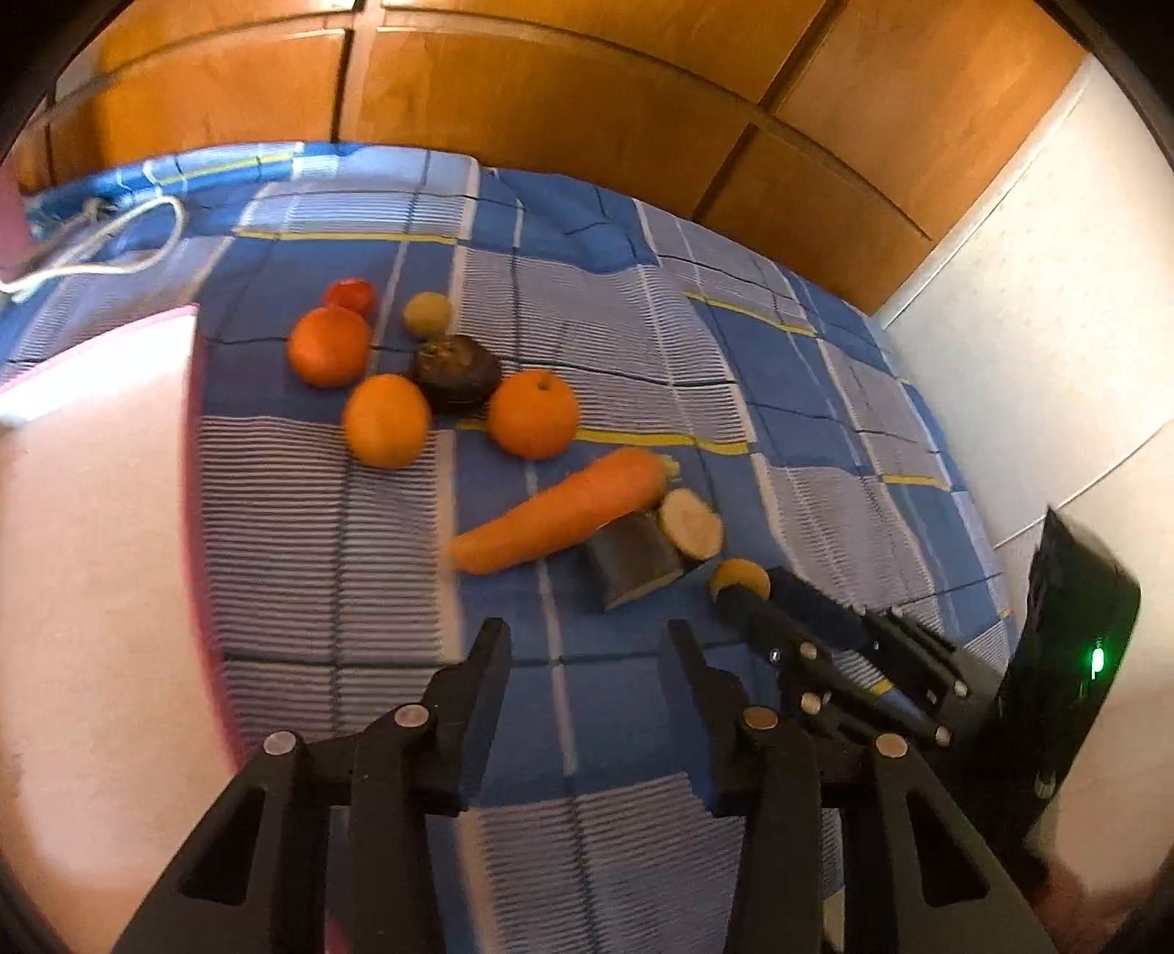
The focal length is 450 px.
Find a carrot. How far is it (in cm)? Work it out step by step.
Position in the image: (625, 481)
Opposite edges: (551, 487), (580, 543)
Apparent size = sqrt((580 - 551)^2 + (543 - 487)^2) = 63 px
Physical size: about 2.5 cm
Depth = focal length * physical size / apparent size = 450 * 2.5 / 63 = 17.9 cm
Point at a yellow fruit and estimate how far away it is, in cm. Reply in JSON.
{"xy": [385, 415], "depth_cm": 15.8}
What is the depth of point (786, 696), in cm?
13.0
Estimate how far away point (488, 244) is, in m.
0.27
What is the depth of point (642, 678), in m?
0.17
